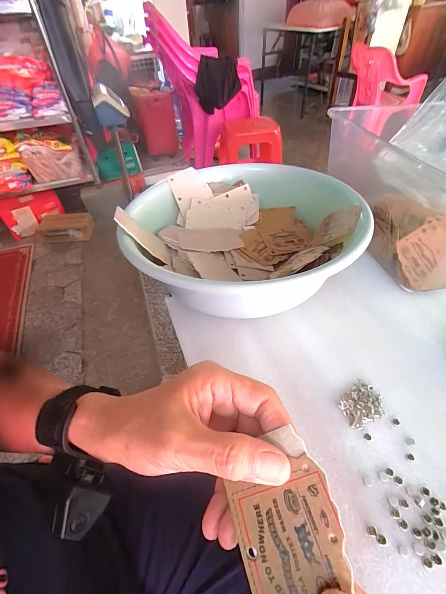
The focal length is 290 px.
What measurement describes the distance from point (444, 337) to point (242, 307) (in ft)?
0.76

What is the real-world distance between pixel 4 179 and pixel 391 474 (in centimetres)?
211.3

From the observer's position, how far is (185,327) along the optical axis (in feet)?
1.21

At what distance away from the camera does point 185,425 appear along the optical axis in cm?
16.7

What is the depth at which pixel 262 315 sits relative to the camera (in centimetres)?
33.9

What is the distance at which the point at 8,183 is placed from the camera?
1675mm

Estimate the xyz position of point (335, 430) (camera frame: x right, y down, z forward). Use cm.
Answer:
(10.4, 12.4, 26.9)

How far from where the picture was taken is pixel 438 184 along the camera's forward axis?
0.42 metres

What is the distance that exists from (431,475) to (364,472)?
0.05m

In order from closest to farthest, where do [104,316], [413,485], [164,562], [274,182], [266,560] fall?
[266,560]
[413,485]
[164,562]
[274,182]
[104,316]

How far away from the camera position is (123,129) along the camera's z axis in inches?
72.77

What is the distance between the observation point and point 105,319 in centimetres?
135.9

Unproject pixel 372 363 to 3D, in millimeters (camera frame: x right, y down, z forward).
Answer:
(159, 71, 309)

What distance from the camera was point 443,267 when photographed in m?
0.36

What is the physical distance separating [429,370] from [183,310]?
28.1 cm

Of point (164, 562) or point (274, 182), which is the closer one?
point (164, 562)

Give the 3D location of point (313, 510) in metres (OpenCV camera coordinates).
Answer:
(0.045, 0.107, 0.145)

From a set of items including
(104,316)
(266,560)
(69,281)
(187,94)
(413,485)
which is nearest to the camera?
(266,560)

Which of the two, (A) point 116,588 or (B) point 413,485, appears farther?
(A) point 116,588

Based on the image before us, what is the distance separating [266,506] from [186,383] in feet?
0.26

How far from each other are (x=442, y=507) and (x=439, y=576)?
0.143 feet

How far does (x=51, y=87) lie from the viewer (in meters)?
1.54

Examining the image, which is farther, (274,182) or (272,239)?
(274,182)
